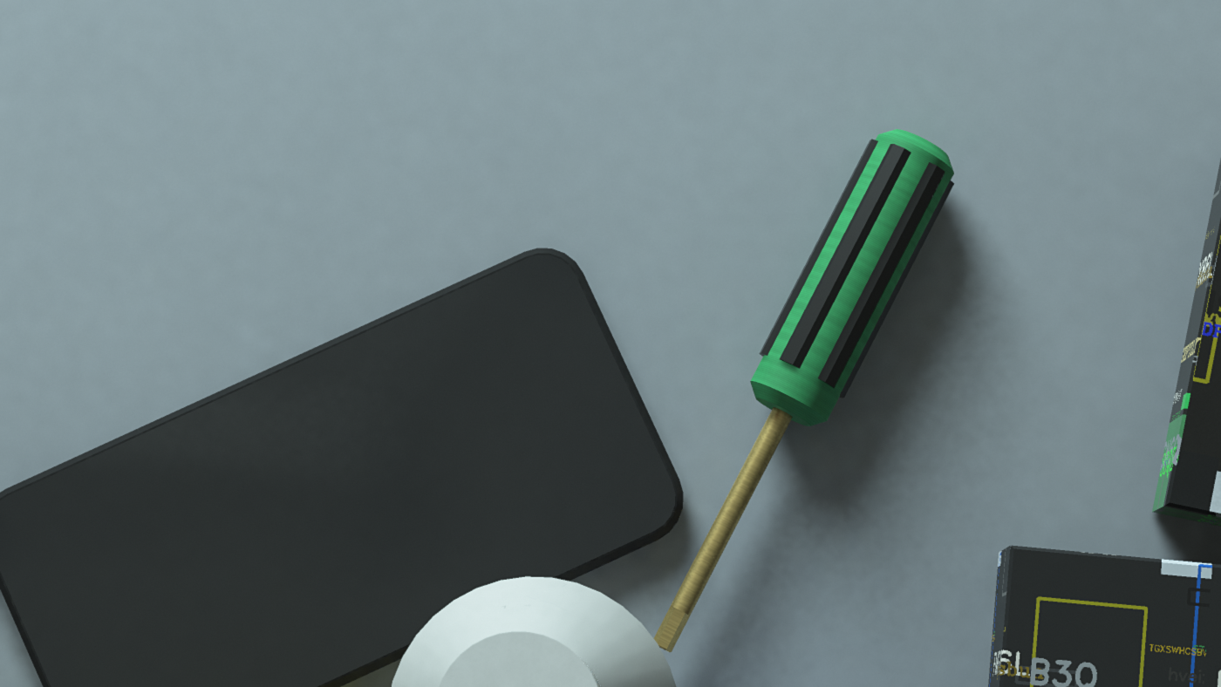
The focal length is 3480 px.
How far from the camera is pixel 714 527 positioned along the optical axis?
835mm

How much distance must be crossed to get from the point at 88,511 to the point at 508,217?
12.5 cm

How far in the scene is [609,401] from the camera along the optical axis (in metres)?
0.84

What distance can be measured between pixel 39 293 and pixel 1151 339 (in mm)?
274

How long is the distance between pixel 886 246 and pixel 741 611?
0.10m

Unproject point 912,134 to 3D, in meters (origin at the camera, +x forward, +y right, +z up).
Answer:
(0.841, 0.073, 0.051)

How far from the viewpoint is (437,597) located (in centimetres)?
83.8

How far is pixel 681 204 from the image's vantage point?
858 millimetres

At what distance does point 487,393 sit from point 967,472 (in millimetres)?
119

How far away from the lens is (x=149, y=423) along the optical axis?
2.775ft

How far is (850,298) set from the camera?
83.3 centimetres

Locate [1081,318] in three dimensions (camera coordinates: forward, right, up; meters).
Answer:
(0.854, 0.116, 0.006)

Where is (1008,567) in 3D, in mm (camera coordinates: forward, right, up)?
(820, 94, -53)

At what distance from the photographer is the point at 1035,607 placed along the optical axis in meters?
0.82

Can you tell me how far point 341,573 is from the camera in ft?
2.75

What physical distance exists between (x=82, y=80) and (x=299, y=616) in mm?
145

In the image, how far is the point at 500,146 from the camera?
2.823ft

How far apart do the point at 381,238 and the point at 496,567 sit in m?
0.09
